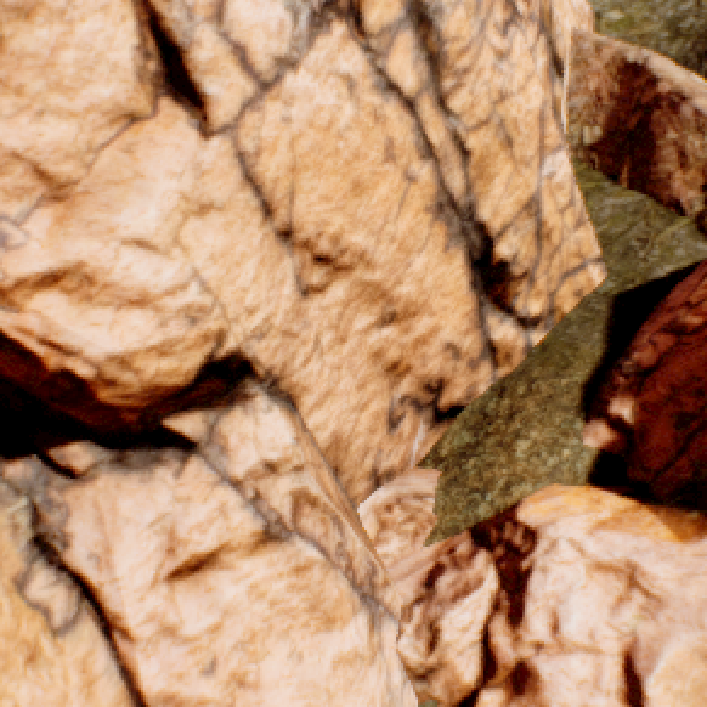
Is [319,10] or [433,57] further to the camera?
[433,57]

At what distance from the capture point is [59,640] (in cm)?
1332

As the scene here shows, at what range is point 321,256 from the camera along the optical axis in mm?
14416

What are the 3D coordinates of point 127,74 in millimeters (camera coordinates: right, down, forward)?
(-3452, -4356, 11969)

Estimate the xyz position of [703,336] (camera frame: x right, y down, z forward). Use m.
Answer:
(7.87, -0.43, 16.93)

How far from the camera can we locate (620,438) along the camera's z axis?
17.6 meters

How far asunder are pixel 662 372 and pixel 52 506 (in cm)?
1287

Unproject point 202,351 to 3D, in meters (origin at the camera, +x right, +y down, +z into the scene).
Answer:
(-2.38, -0.09, 12.75)

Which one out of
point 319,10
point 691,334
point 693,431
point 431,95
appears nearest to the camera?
point 319,10

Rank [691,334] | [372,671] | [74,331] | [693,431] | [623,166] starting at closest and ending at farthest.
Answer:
[74,331], [372,671], [693,431], [691,334], [623,166]

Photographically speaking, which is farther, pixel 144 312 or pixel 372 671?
pixel 372 671

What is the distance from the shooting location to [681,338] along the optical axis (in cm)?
1752

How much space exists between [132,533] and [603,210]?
17130mm

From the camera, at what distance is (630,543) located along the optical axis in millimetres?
14878

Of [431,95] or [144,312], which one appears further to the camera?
[431,95]

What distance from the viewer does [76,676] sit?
13213mm

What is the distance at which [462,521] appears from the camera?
57.1 ft

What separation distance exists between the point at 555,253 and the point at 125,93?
39.0 feet

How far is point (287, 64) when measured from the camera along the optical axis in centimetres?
1277

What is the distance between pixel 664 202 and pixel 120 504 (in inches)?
695

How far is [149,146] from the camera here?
1202cm

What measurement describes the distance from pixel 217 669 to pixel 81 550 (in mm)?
3058

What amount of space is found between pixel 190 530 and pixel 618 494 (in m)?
9.07
